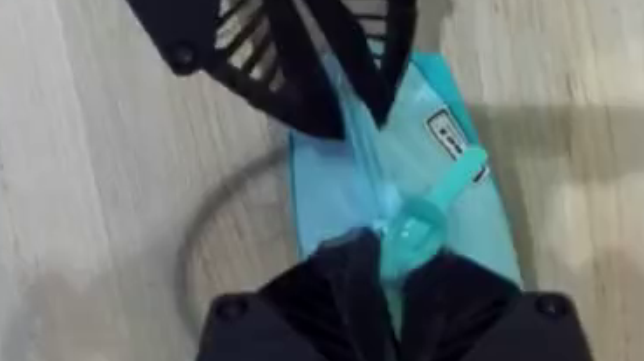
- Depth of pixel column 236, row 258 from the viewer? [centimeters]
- Around 32.6 centimeters.
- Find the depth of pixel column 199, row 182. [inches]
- Around 12.8 inches.
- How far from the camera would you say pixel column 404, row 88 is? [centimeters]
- Around 21.8 centimeters.
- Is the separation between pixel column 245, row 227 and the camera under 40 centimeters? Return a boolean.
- True
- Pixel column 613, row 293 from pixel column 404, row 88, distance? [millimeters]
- Around 164 millimeters.
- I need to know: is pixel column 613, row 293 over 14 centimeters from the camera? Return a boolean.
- True
